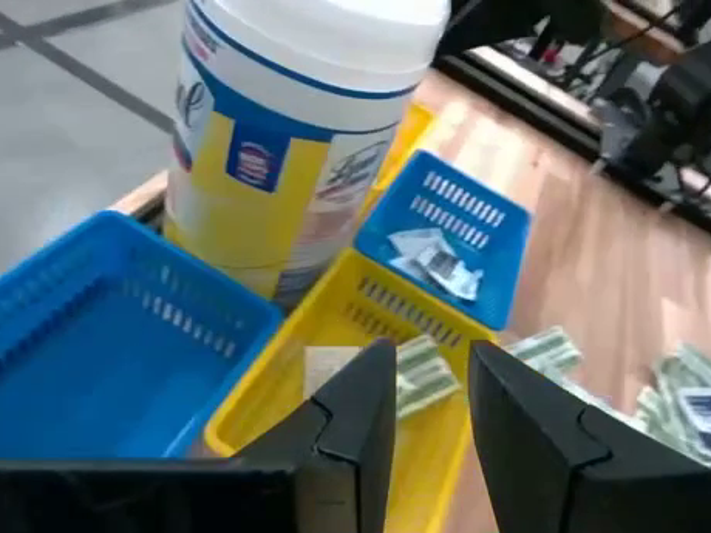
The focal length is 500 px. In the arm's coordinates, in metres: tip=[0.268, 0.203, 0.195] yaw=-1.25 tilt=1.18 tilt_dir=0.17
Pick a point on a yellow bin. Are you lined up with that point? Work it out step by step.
Yellow bin: pixel (364, 303)
Spot straight below the gripper: below the picture
Gap right in the picture ≈ 0.024 m
Gap up in the picture ≈ 0.166 m
Picture right, in the arm's axes = (cos(yaw), sin(yaw)) = (cos(-1.25), sin(-1.25)) = (0.315, -0.949)
Picture up, in the arm's axes = (-sin(yaw), cos(yaw)) = (0.949, 0.315)
Move = gap right · picture right + gap up · picture up = 0.024 · (0.315, -0.949) + 0.166 · (0.949, 0.315) = (0.165, 0.030) m
New position = tip + move = (0.268, 0.203) + (0.165, 0.030) = (0.433, 0.233) m
Distance to move = √(0.165² + 0.030²) = 0.168 m
Lined up (within 0.02 m)? 0.168 ≥ 0.02, so no
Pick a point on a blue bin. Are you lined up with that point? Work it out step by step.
Blue bin: pixel (82, 363)
Spot straight below the gripper: below the picture
Gap right in the picture ≈ -0.123 m
Gap up in the picture ≈ 0.095 m
Picture right, in the arm's axes = (cos(yaw), sin(yaw)) = (cos(-1.25), sin(-1.25)) = (0.315, -0.949)
Picture up, in the arm's axes = (-sin(yaw), cos(yaw)) = (0.949, 0.315)
Move = gap right · picture right + gap up · picture up = -0.123 · (0.315, -0.949) + 0.095 · (0.949, 0.315) = (0.051, 0.147) m
New position = tip + move = (0.268, 0.203) + (0.051, 0.147) = (0.319, 0.350) m
Distance to move = √(0.051² + 0.147²) = 0.156 m
Lined up (within 0.02 m)? 0.156 ≥ 0.02, so no
